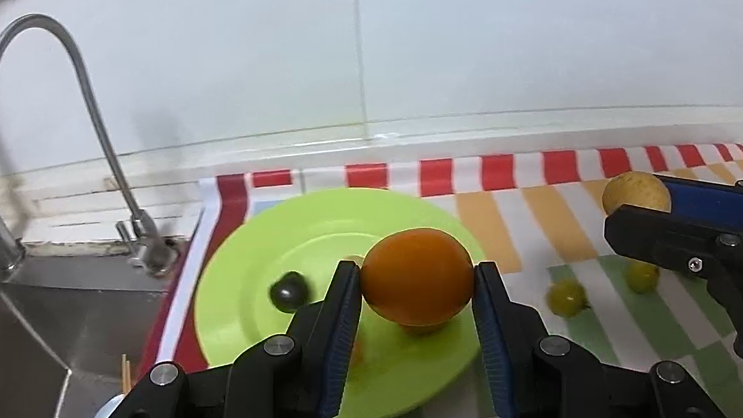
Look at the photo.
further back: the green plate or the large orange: green plate
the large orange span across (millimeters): 34
